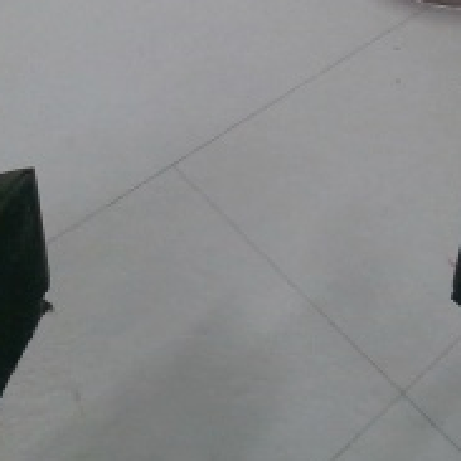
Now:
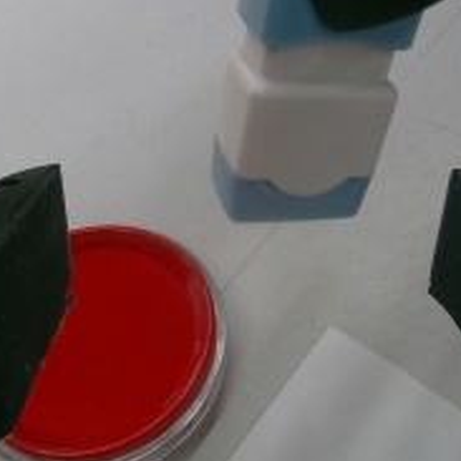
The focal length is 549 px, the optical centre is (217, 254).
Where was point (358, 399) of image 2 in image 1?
out of view
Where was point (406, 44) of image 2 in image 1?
moved
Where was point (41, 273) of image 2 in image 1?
on the gripper
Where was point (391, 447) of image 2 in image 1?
out of view
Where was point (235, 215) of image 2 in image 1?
moved
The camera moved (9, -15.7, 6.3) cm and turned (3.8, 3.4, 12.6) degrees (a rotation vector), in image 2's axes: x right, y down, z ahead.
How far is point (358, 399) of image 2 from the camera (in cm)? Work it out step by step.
Same point in image 1: out of view, so can't triangulate
Estimated depth ≈ 15.8 cm
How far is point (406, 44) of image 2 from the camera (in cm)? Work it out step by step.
Same point in image 1: it moved, so can't triangulate
Estimated depth ≈ 7.4 cm
